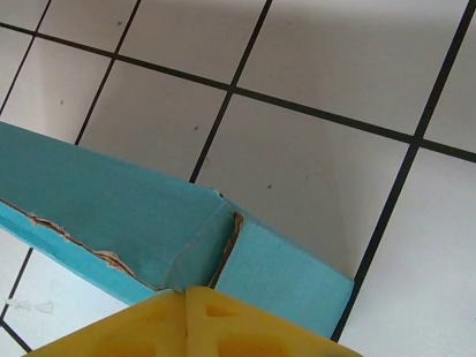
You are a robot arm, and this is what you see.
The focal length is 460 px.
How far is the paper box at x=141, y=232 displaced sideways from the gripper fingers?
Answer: I'd say 1.0 centimeters left.
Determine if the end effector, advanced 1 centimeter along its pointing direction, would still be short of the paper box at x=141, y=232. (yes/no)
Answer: yes
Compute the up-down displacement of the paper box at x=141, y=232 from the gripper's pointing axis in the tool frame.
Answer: Moving 0.4 centimeters up aligns it.
